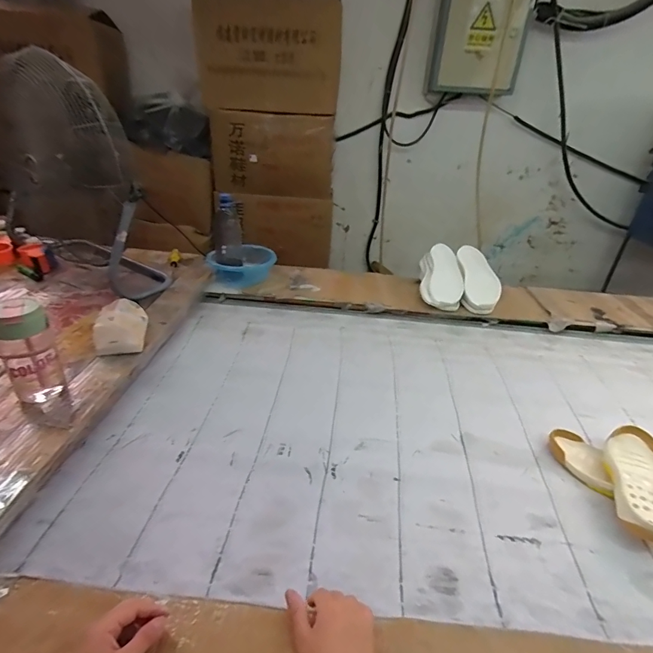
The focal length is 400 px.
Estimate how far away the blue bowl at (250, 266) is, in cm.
129.4
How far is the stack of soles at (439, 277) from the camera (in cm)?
129.2
